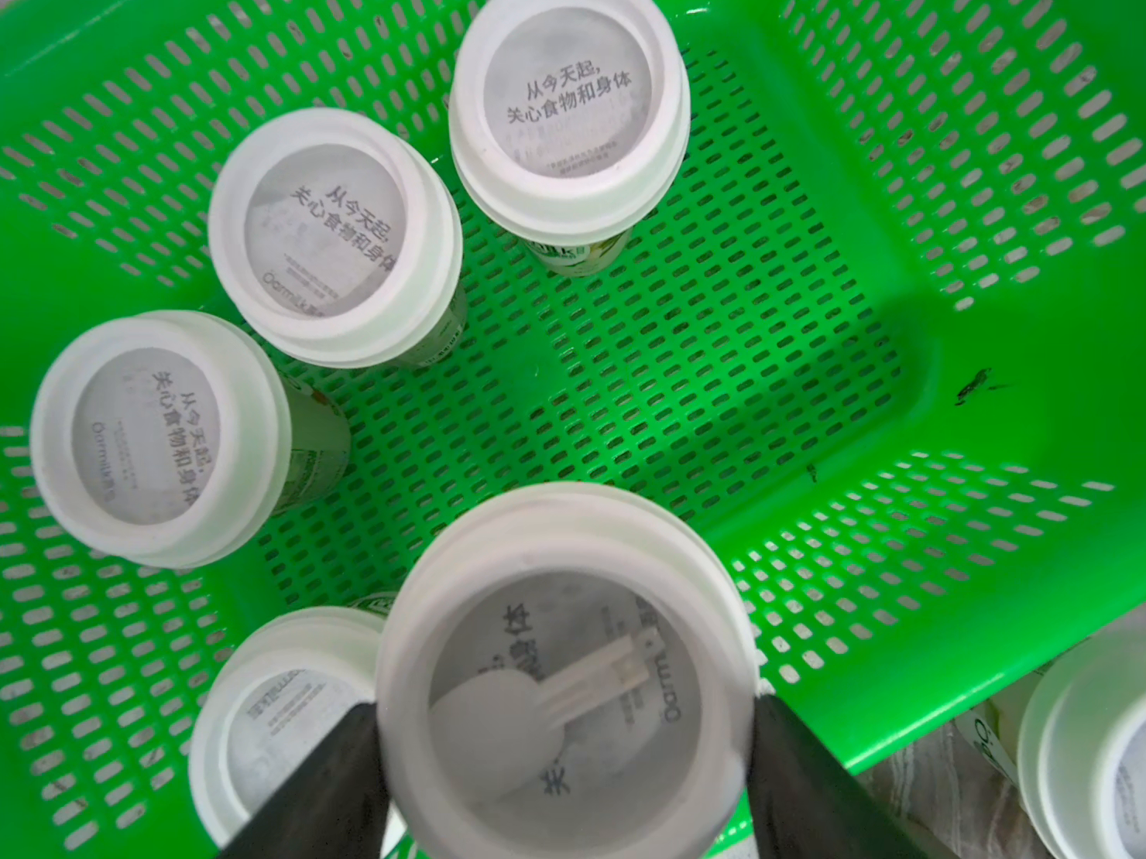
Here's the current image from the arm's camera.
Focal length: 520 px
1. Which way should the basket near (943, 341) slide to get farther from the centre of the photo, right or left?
Right
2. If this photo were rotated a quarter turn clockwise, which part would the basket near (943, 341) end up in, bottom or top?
Bottom
